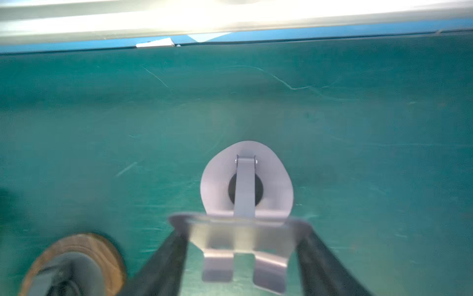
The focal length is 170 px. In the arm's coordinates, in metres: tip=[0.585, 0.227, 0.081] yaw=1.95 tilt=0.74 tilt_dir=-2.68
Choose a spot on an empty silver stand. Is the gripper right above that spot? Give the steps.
Empty silver stand: pixel (245, 179)
Spot straight below the gripper: (240, 212)
Offset right in the picture ≈ 0.006 m
Offset up in the picture ≈ 0.028 m
Picture right, in the arm's axes = (cos(yaw), sin(yaw)) = (cos(1.95), sin(1.95)) = (-0.370, 0.929)
Picture up, in the arm's axes = (-sin(yaw), cos(yaw)) = (-0.929, -0.370)
Move = offset right × picture right + offset up × picture up = 0.006 × (-0.370, 0.929) + 0.028 × (-0.929, -0.370) = (-0.028, -0.005) m
New position = tip + move = (0.585, 0.227) + (-0.028, -0.005) = (0.557, 0.222) m
Length of the move = √((-0.028)² + (-0.005)²) = 0.028 m
Lined up (within 0.02 m)? 0.028 ≥ 0.02, so no
